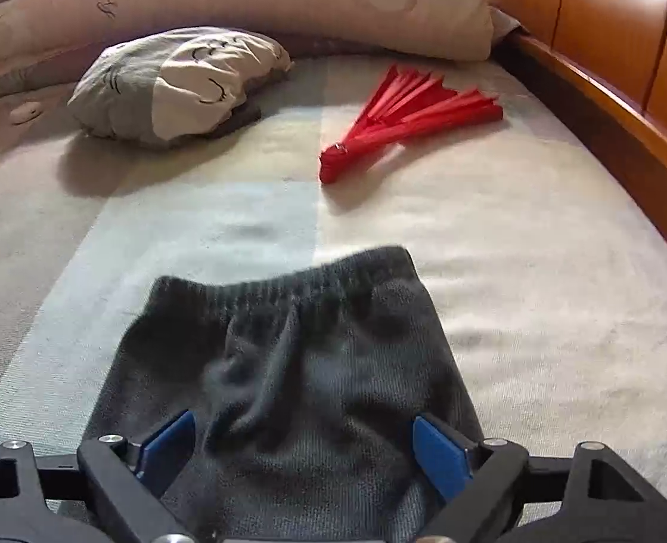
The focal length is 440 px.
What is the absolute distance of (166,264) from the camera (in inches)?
10.56

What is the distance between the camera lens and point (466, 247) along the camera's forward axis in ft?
0.930

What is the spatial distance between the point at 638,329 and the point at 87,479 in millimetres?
287

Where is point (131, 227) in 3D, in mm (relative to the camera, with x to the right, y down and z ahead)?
(-146, -34, 300)

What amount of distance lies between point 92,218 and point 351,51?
1.558 ft

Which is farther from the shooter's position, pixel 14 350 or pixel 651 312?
pixel 651 312

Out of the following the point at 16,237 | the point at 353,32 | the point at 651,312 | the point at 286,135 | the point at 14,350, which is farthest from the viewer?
the point at 353,32

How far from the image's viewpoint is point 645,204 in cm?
35.5

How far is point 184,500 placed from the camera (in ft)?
0.442

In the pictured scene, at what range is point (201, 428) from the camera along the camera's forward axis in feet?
0.519

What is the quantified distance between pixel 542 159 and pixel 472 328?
259 millimetres

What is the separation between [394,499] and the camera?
0.432 feet

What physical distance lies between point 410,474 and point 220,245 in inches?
7.72

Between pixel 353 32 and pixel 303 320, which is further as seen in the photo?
pixel 353 32

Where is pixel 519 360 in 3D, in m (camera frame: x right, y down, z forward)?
(0.096, 0.044, 0.211)

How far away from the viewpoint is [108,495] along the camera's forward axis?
0.061 meters

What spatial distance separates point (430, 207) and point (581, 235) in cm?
12.1

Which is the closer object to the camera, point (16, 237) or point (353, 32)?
point (16, 237)

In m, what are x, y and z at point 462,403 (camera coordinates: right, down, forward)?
(0.050, 0.050, 0.161)

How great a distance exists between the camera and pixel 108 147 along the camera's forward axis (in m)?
0.404

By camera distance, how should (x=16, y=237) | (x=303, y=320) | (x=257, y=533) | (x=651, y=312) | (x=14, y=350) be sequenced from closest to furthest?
1. (x=257, y=533)
2. (x=303, y=320)
3. (x=14, y=350)
4. (x=651, y=312)
5. (x=16, y=237)

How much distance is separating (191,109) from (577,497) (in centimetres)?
41.2

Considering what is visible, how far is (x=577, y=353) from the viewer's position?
0.214 meters
